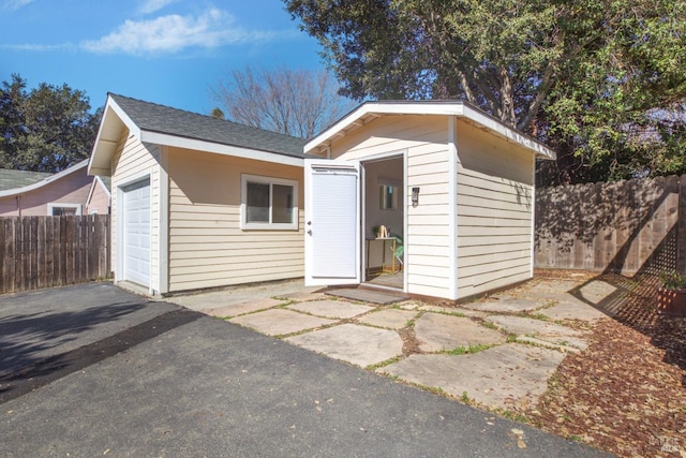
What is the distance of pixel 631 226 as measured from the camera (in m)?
7.48

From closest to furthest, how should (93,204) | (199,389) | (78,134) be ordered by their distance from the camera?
(199,389) → (93,204) → (78,134)

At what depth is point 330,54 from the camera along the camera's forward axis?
38.2 ft

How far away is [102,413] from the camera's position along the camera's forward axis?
2264mm

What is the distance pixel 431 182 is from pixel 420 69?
663 cm

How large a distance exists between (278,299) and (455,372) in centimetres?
337

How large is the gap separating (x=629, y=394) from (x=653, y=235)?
6.47m

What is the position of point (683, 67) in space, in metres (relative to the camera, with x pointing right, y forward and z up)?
(5.98, 6.27, 2.84)

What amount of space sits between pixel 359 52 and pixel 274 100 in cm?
835

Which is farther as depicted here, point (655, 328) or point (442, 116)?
point (442, 116)

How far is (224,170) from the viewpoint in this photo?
6.64 m

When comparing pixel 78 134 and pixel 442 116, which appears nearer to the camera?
pixel 442 116

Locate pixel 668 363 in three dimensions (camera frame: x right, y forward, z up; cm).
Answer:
(269, 295, -111)

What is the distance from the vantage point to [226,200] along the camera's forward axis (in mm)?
6676

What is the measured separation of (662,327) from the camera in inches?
156

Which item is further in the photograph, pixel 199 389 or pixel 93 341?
pixel 93 341

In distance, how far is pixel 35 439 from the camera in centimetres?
201

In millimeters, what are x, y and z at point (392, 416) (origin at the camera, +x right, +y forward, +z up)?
(298, 2133, -1122)

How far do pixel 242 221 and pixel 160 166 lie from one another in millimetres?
1727

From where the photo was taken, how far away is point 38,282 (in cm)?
734

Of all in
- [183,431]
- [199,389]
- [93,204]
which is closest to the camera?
[183,431]

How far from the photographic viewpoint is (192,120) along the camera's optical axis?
7.14 m

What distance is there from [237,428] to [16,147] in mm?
27926
